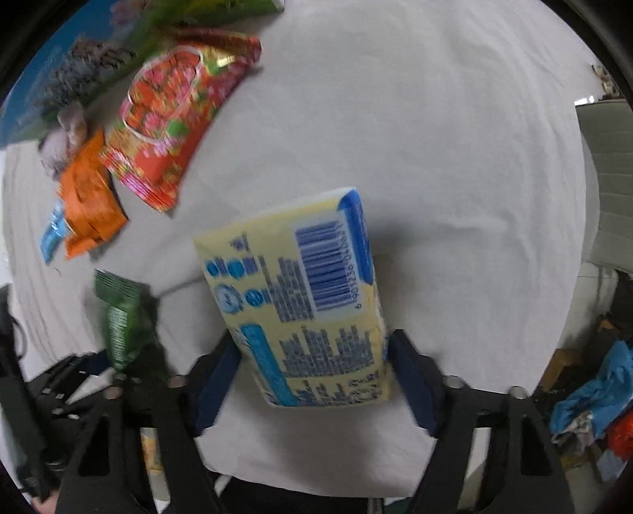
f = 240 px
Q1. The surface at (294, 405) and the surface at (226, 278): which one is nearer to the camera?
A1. The surface at (226, 278)

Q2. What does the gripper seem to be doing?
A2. Picking up or placing a package

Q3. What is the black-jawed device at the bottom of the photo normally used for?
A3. Gripping and moving objects

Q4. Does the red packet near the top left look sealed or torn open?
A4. The red packet looks sealed.

